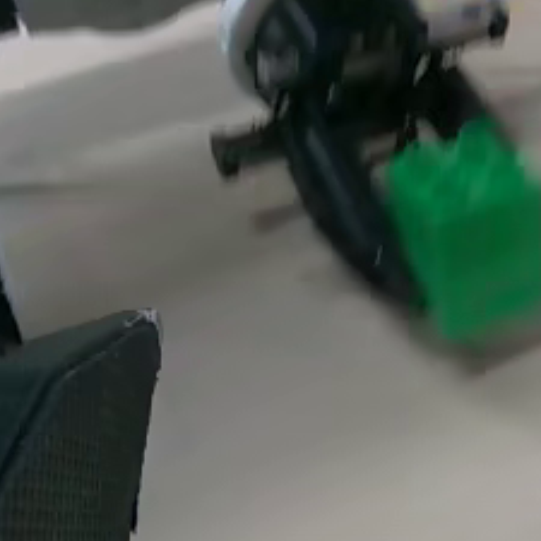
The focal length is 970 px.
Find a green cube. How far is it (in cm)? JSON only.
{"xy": [465, 200], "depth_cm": 22.5}
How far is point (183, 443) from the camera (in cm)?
24.7
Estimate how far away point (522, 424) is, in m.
0.236
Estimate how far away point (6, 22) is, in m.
0.297
